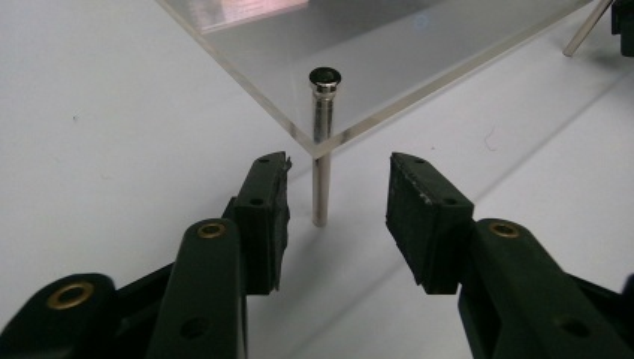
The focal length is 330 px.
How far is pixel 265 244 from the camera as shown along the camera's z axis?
75 millimetres

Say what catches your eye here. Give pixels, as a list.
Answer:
- near-corner pin (322, 157)

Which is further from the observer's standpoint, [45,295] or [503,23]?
[503,23]

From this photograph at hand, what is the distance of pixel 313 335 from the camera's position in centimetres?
11.4

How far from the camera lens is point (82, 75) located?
0.155 metres

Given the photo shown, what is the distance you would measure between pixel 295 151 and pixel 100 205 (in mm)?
82

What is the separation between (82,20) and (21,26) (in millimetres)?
27

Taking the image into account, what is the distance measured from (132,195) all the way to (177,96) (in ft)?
0.177

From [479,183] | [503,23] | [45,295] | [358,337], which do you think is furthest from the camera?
[503,23]

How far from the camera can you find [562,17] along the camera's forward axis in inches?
9.12

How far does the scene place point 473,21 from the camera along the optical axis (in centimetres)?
21.9

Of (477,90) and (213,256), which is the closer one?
(213,256)

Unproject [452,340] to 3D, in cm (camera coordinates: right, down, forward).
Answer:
(5.0, 6.0, 12.0)

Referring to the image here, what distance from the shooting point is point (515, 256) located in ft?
0.204

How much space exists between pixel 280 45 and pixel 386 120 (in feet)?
0.245

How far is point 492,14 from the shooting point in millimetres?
227

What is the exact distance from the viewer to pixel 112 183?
0.131m

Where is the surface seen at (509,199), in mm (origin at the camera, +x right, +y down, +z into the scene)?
(91, 9, 154)
